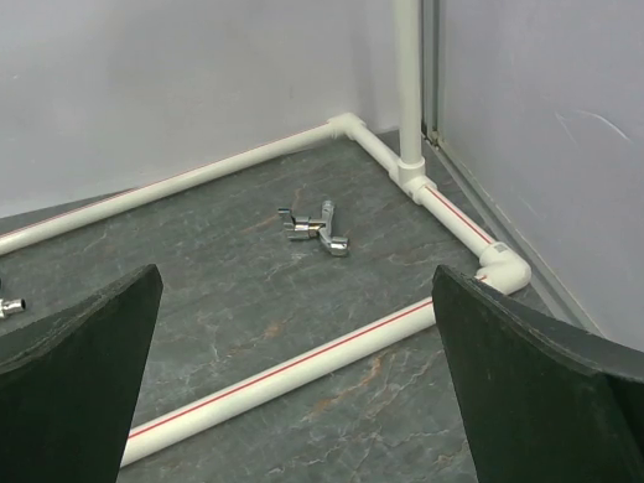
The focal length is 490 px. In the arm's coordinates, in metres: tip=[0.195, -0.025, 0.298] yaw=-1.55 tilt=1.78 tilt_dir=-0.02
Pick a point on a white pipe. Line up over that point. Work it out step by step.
White pipe: pixel (172, 427)
Going straight down, the gripper lands: below the image
Error right in the image ≈ -0.153 m
Error up in the image ≈ 0.106 m
Image right, in the arm's axes = (cos(yaw), sin(yaw)) = (cos(-1.55), sin(-1.55)) = (0.021, -1.000)
Image up, in the arm's axes = (-sin(yaw), cos(yaw)) = (1.000, 0.021)
Move = error right · image right + error up · image up = -0.153 · (0.021, -1.000) + 0.106 · (1.000, 0.021) = (0.103, 0.155) m
Target = tip + move = (0.195, -0.025) + (0.103, 0.155) = (0.298, 0.130) m
Distance to move = √(0.103² + 0.155²) = 0.186 m
Already lined up (within 0.02 m)? 0.186 ≥ 0.02, so no
